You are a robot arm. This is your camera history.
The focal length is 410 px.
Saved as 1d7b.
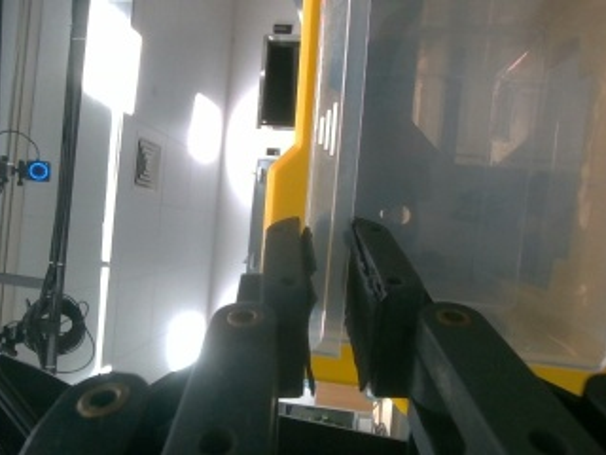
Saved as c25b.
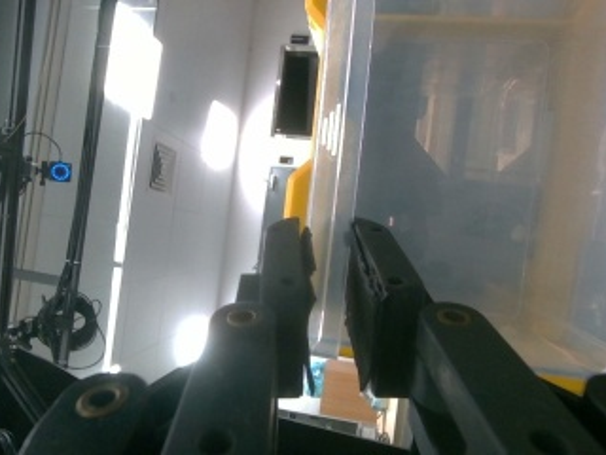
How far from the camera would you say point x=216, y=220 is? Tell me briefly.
Roughly 3922mm from the viewpoint.
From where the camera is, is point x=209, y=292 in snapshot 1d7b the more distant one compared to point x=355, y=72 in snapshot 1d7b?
Yes.
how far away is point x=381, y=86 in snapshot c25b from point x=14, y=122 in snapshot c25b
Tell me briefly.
Straight line: 1379mm.
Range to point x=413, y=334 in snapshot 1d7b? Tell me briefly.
Maybe 79mm.
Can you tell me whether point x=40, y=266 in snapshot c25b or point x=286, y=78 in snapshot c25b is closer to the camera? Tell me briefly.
point x=40, y=266 in snapshot c25b
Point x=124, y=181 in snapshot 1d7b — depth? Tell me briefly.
Approximately 2721mm.
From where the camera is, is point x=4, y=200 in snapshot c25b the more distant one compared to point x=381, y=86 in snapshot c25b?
Yes.
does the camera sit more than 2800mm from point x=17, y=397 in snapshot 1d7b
No.
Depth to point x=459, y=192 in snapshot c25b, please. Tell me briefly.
Looks like 167mm.
